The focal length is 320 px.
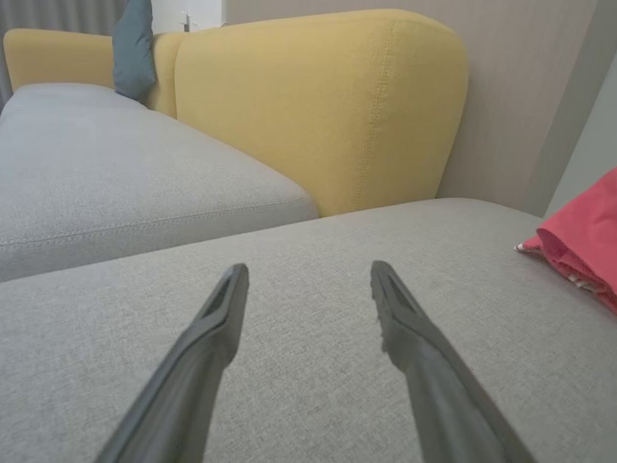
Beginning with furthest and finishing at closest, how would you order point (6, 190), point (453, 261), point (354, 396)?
point (6, 190) > point (453, 261) > point (354, 396)

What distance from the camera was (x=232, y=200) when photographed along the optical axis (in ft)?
1.716

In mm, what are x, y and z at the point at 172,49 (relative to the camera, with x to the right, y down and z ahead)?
(-580, -776, 1349)

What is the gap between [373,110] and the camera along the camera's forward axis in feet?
1.855

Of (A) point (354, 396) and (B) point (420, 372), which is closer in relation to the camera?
(B) point (420, 372)

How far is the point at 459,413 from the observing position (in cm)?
5.6

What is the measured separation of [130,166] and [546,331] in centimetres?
60.3

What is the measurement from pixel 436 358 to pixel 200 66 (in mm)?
1247

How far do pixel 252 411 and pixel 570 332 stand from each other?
0.251m

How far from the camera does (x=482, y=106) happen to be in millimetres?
689

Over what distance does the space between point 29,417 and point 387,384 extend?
0.589 feet

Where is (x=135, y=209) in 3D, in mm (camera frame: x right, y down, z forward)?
(-245, -32, 444)

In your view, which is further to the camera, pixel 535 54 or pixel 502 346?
pixel 535 54

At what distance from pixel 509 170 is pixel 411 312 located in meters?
0.736

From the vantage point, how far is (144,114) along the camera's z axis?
1128mm

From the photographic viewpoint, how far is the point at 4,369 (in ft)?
0.520

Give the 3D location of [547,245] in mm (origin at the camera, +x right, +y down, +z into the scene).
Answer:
(247, 15, 319)

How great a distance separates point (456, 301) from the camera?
0.830ft

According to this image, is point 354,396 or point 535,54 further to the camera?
point 535,54

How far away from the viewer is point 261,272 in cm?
26.9

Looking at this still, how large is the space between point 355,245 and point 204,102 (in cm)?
98.4

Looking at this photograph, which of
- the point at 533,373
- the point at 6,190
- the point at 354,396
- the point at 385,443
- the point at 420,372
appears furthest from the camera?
the point at 6,190

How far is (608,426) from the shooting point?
0.167 meters
